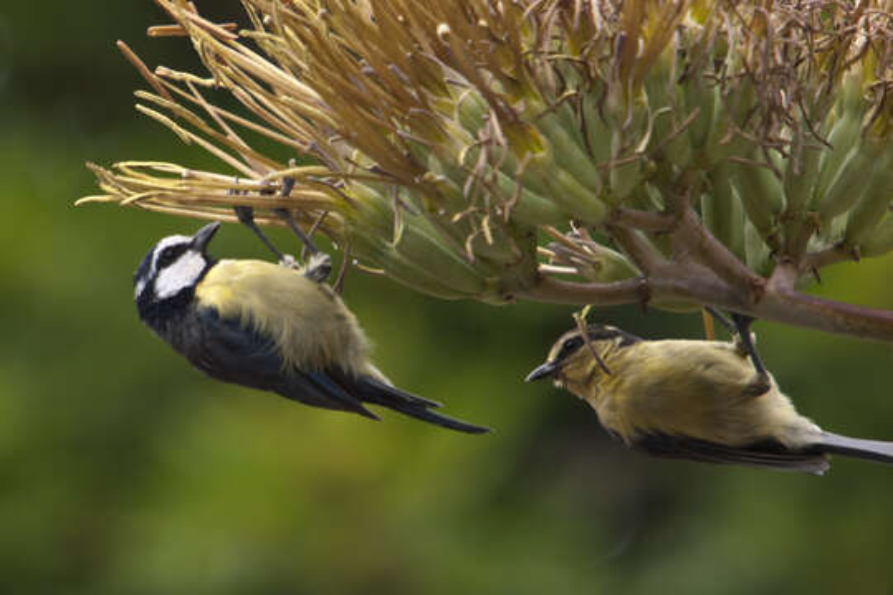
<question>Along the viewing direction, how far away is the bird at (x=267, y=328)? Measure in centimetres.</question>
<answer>It's about 61.7 centimetres away.</answer>
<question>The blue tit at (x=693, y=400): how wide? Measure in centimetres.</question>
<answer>About 3.6 centimetres.</answer>
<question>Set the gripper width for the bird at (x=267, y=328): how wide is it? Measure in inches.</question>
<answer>1.6 inches wide.</answer>
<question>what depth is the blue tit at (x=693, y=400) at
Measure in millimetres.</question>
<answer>That's 653 millimetres.</answer>
